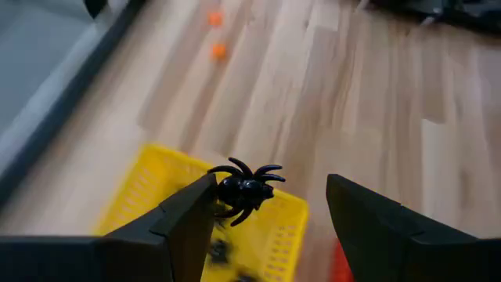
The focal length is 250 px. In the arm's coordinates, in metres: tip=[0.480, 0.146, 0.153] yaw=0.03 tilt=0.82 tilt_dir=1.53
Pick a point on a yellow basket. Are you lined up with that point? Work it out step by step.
Yellow basket: at (264, 239)
Spot straight below the gripper: (251, 233)
Error right in the image ≈ 0.013 m
Error up in the image ≈ -0.005 m
Image right, in the arm's axes = (cos(yaw), sin(yaw)) = (cos(0.03), sin(0.03)) = (1.000, 0.030)
Image up, in the arm's axes = (-sin(yaw), cos(yaw)) = (-0.030, 1.000)
Move = error right * image right + error up * image up = 0.013 * (1.000, 0.030) + (-0.005) * (-0.030, 1.000) = (0.013, -0.005) m
New position = tip + move = (0.480, 0.146) + (0.013, -0.005) = (0.493, 0.141) m
Length of the move = sqrt(0.013^2 + (-0.005)^2) = 0.014 m
Lined up (within 0.02 m)? 0.014 < 0.02, so yes
